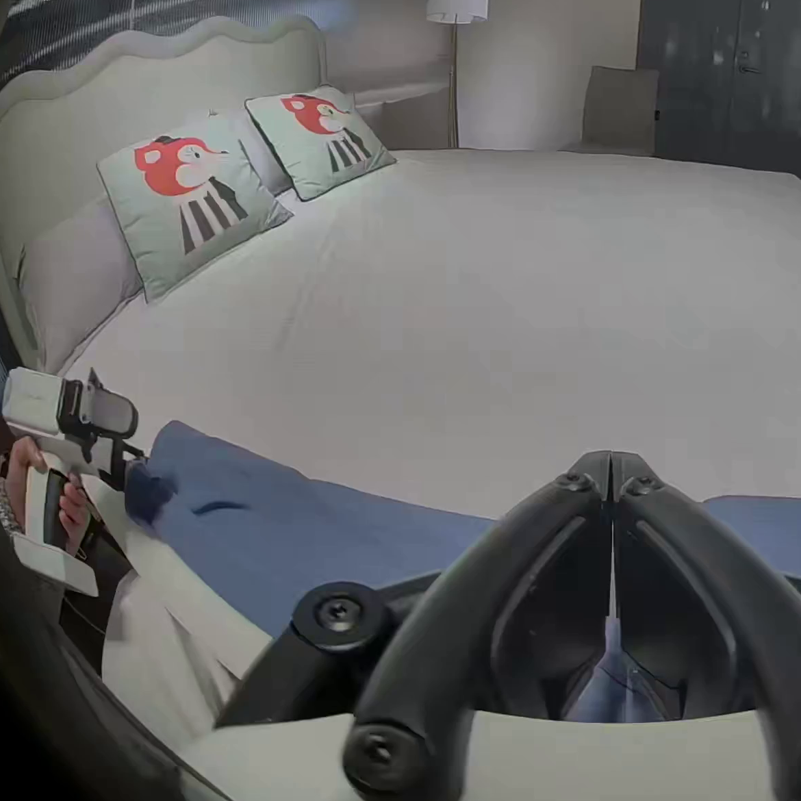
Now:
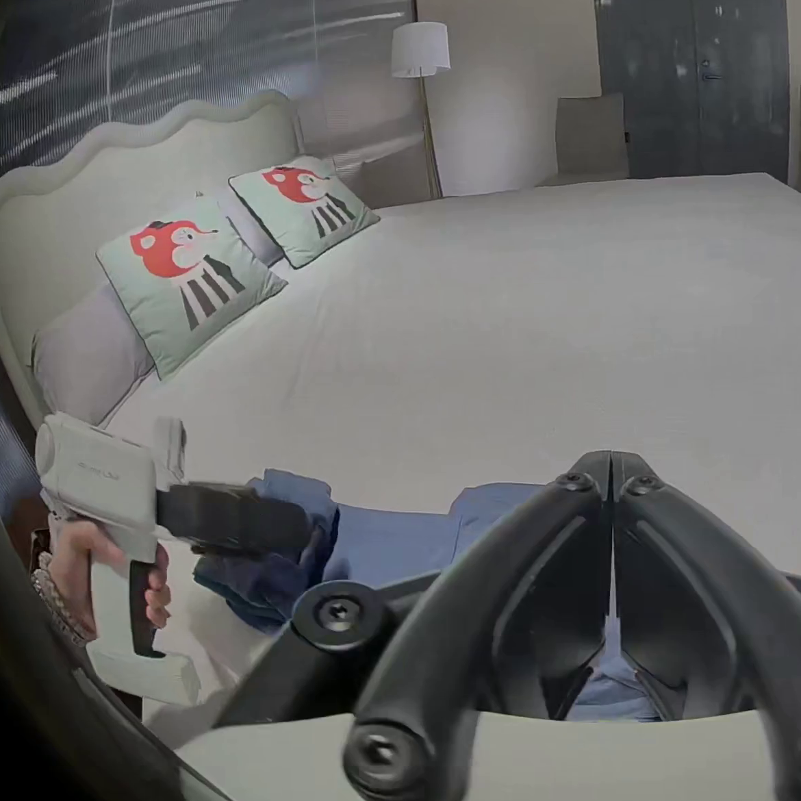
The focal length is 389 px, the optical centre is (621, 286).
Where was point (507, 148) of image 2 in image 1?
[531, 108]
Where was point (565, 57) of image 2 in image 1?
[604, 26]
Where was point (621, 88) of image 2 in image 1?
[657, 66]
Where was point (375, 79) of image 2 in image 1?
[409, 20]
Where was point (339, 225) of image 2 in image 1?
[354, 162]
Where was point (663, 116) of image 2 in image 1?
[694, 101]
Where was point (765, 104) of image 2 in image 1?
[797, 106]
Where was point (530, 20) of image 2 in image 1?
out of view
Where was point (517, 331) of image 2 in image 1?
[536, 298]
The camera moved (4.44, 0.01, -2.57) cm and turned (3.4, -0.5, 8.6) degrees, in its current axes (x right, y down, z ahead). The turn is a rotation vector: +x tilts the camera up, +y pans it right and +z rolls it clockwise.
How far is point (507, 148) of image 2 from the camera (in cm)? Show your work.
In image 1: (531, 108)
Lens distortion: too large to triangulate
Estimated depth ≈ 279.0 cm
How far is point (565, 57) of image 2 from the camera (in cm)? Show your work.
In image 1: (604, 26)
Lens distortion: too large to triangulate
Estimated depth ≈ 252.4 cm
